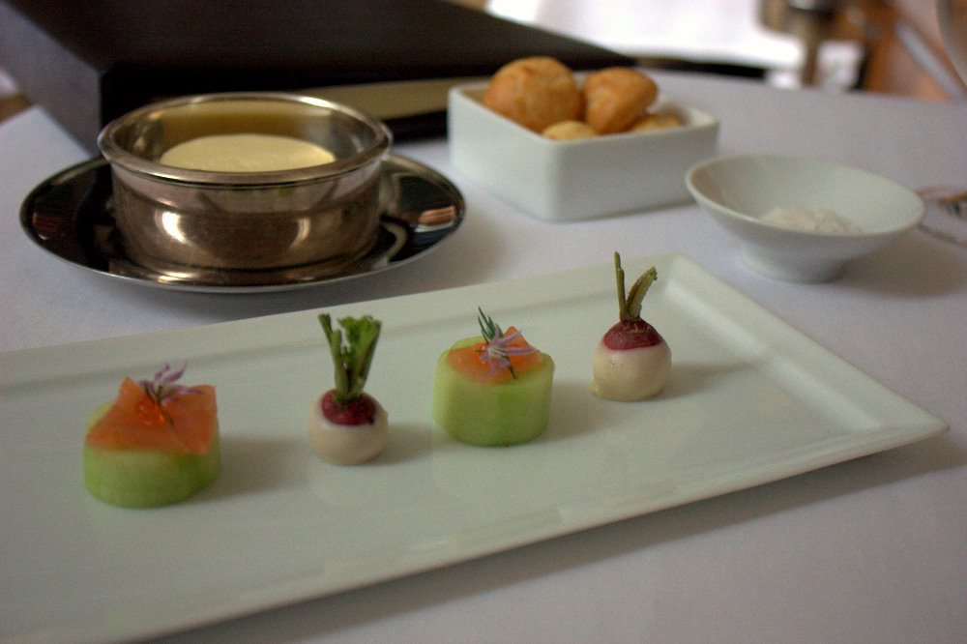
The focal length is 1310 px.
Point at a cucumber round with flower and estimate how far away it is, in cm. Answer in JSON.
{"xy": [152, 444], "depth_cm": 33.4}
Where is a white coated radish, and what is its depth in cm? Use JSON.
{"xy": [631, 347], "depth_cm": 38.3}
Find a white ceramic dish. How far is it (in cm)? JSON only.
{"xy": [575, 161], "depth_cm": 50.8}
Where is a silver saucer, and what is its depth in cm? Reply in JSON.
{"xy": [102, 248], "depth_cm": 44.0}
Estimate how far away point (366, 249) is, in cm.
45.5
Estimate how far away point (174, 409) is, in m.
0.344
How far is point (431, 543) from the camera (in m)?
0.325
